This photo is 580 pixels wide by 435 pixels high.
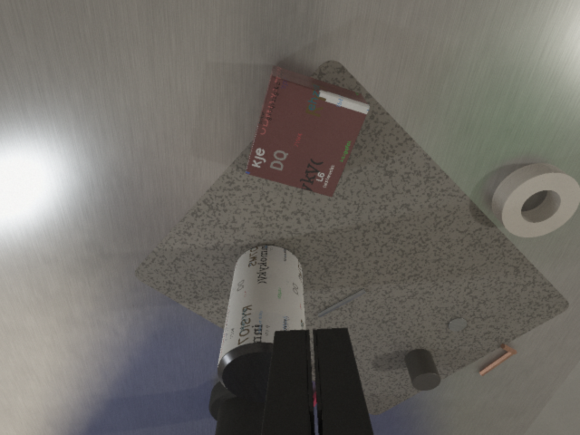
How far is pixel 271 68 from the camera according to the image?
27.6cm

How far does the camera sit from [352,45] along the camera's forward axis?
26.9 centimetres

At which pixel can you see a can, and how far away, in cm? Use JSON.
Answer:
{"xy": [257, 317], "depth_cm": 27.8}

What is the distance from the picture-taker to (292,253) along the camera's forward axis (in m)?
0.360

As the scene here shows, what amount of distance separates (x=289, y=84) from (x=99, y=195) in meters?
0.198

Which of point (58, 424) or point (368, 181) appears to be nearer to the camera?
point (368, 181)

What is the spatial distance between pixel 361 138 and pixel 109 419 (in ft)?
1.632

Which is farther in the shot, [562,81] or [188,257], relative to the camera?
[188,257]

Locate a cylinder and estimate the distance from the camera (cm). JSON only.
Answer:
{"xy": [422, 370], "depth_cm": 41.8}

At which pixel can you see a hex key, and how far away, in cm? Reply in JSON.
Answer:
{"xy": [498, 360], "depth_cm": 44.8}

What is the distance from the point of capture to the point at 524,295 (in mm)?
399

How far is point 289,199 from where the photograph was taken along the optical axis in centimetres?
33.4

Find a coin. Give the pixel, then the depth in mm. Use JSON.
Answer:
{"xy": [457, 323], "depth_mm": 417}

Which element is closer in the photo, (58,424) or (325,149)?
(325,149)

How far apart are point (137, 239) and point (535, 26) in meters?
0.362

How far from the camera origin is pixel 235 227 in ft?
1.147

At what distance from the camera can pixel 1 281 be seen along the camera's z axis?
1.250 ft

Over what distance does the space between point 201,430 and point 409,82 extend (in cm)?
51.6

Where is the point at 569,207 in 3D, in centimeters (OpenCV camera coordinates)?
(23.7, -0.8, 32.0)

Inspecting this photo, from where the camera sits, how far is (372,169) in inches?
12.58

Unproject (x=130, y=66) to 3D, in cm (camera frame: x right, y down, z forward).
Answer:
(-11.6, -11.0, 27.5)

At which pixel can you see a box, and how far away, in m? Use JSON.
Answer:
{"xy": [305, 131], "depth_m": 0.263}
